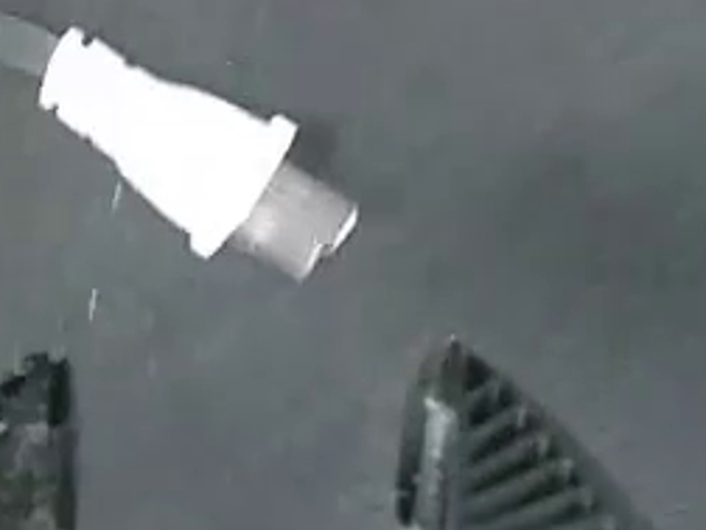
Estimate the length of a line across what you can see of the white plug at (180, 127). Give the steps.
Real size ≈ 5.7 cm
Edges: (81, 31), (319, 260)
Apparent size = √((319 − 81)² + (260 − 31)²) = 330 px
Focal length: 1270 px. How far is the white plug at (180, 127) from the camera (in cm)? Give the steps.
Distance from the camera = focal length × real size ÷ apparent size = 1270 × 5.7 ÷ 330 = 21.9 cm
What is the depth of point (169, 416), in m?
0.23
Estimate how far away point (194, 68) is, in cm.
20.4
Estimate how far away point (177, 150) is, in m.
0.21
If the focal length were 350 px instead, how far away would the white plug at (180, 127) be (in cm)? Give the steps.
Distance from the camera = focal length × real size ÷ apparent size = 350 × 5.7 ÷ 330 = 6.0 cm
